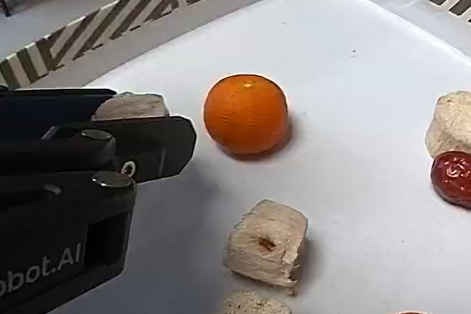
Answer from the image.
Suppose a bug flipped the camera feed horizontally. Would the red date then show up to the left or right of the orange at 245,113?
left
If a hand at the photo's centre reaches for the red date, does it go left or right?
right
